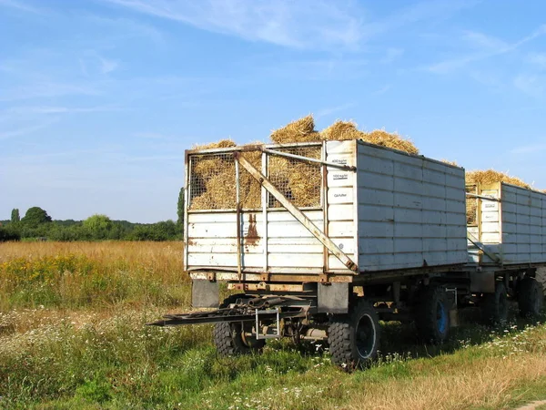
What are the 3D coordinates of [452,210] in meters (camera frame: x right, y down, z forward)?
(3.25, 0.09, 11.73)

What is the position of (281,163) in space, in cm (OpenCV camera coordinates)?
(12, -58, 905)

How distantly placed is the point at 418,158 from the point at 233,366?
173 inches

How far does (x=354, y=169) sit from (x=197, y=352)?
361 centimetres

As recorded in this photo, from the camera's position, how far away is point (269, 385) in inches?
310

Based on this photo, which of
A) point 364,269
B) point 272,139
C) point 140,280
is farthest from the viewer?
point 140,280

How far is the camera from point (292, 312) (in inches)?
348

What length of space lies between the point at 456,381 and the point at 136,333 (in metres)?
4.69

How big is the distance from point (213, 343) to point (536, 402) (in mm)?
5313

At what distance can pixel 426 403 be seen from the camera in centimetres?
616

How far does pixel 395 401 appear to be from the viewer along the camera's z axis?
6309 mm

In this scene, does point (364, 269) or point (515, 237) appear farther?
point (515, 237)

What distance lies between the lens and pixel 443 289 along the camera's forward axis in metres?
11.7

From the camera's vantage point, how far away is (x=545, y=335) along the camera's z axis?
11.1 m

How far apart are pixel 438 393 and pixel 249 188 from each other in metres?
4.07

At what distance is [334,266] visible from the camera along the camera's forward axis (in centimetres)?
848

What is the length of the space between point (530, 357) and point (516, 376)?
1.27 m

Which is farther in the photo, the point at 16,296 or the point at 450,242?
the point at 16,296

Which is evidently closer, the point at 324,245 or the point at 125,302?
the point at 324,245

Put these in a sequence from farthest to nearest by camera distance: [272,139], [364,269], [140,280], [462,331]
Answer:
1. [140,280]
2. [462,331]
3. [272,139]
4. [364,269]

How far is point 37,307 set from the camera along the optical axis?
13195 millimetres

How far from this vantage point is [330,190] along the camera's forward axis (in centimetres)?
856

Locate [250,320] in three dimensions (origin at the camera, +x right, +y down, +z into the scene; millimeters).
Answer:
(-296, 1529, 8609)
